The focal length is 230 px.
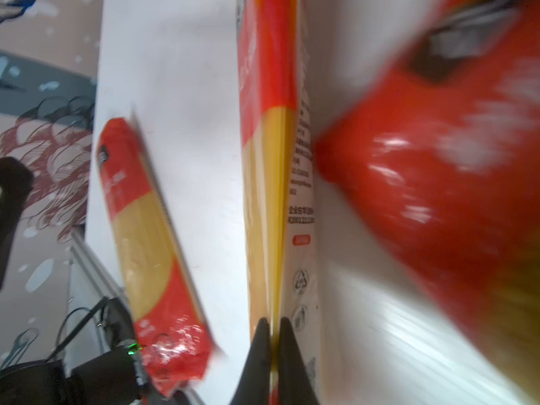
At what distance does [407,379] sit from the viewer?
12.3 centimetres

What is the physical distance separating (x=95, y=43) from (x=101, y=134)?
24.2 centimetres

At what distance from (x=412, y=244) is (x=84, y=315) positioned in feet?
1.829

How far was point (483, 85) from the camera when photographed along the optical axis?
0.234ft

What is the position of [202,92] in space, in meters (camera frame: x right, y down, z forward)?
(-0.063, -0.097, 0.212)

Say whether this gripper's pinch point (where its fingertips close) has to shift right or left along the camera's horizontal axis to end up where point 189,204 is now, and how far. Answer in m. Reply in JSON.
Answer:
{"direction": "left", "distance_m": 0.081}

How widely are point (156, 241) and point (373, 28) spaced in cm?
24.5

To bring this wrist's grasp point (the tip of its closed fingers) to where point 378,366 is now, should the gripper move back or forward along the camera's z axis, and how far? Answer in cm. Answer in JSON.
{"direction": "forward", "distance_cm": 3.6}

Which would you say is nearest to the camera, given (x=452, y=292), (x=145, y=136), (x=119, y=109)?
(x=452, y=292)

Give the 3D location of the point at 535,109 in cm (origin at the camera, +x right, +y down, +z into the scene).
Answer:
(7.8, -2.5, 6.5)

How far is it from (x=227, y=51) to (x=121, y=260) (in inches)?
9.06

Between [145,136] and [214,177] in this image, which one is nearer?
[214,177]

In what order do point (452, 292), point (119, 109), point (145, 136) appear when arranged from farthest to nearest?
1. point (119, 109)
2. point (145, 136)
3. point (452, 292)

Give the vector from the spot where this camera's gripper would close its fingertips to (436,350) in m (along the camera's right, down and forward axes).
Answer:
(0.084, 0.021, 0.019)

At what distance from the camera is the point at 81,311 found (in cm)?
43.8

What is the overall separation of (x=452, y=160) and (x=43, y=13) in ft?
1.799

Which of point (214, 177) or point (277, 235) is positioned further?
point (214, 177)

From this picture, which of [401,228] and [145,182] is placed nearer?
[401,228]

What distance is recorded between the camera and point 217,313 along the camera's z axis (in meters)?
0.212

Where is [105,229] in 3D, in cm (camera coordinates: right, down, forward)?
(-25.8, 3.9, 36.3)

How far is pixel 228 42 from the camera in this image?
191mm

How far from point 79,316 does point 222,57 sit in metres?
0.522

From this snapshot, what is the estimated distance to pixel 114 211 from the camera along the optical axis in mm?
264

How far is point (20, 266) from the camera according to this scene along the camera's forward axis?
42.6cm

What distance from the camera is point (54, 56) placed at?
369 mm

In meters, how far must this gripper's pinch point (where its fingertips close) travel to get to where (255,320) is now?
0.007

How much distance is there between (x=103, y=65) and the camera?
1.142 feet
